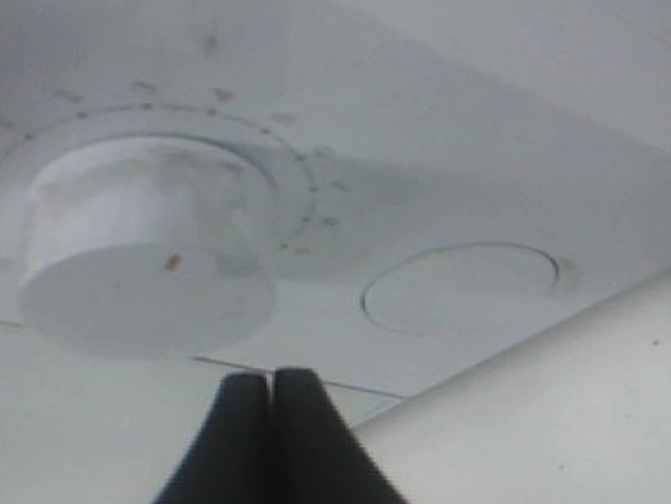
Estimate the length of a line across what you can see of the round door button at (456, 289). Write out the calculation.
Physical size ≈ 3.6 cm
Endpoints: (362, 308), (562, 268)
Size in the image = √((562 − 362)² + (308 − 268)²) = 204 px
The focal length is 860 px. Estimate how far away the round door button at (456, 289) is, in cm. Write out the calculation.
Distance = focal length × physical size / size in the image = 860 × 3.6 / 204 = 15.2 cm
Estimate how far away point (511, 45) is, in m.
0.122
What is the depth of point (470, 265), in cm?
15.1
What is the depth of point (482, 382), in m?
0.210
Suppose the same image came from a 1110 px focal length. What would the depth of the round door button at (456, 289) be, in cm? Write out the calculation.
Distance = focal length × physical size / size in the image = 1110 × 3.6 / 204 = 19.6 cm
